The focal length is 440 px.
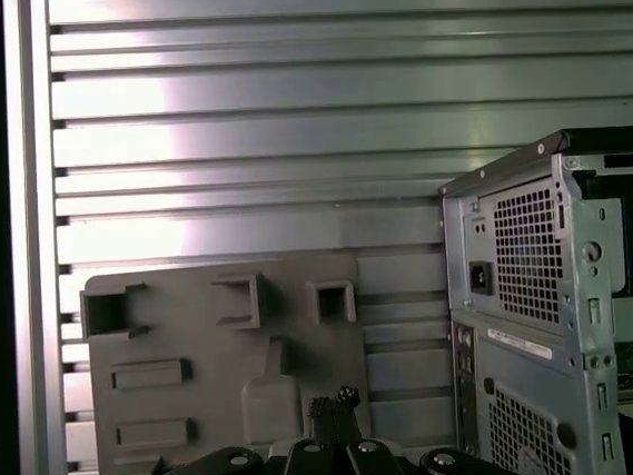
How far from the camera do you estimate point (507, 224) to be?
0.287 m

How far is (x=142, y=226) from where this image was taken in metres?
0.356

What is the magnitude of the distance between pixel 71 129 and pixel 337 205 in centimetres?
22.8

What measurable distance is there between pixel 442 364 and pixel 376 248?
0.110 meters

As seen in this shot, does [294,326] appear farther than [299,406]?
Yes

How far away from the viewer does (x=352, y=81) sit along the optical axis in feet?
1.220

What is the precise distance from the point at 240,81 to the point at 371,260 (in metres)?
0.184

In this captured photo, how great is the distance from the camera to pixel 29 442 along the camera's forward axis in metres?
0.341

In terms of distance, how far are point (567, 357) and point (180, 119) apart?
0.317 meters

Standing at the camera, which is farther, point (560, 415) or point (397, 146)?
point (397, 146)

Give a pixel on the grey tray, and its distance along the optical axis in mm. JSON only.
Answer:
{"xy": [227, 362], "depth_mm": 347}

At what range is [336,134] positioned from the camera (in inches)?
14.51

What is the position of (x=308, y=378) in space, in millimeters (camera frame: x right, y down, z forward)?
(-6, 113, 352)

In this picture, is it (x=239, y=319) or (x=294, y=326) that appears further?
(x=294, y=326)

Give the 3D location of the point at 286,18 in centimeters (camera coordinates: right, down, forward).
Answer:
(-2.5, -18.5, 37.2)

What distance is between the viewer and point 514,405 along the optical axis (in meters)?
0.259

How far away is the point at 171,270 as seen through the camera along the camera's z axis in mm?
348

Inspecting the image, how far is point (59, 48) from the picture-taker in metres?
0.360
